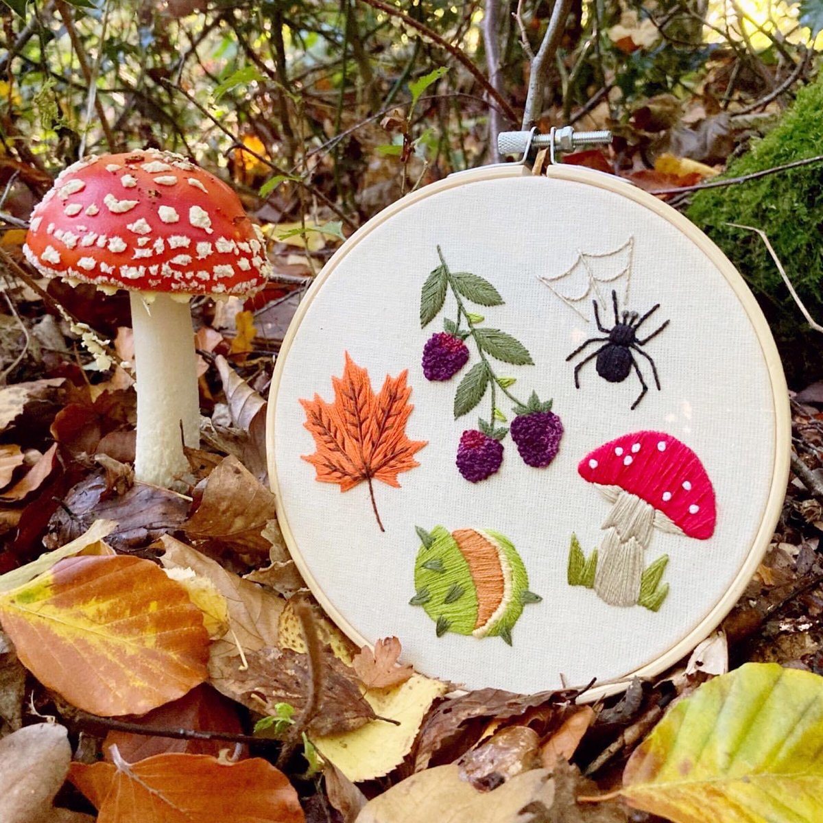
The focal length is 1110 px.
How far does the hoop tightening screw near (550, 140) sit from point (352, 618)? Approximately 16.3 cm
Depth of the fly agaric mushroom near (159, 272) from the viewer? Approximately 34.4 cm
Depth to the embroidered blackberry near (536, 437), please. Approximately 34.5 cm
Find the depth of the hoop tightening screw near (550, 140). Approximately 34.8 cm
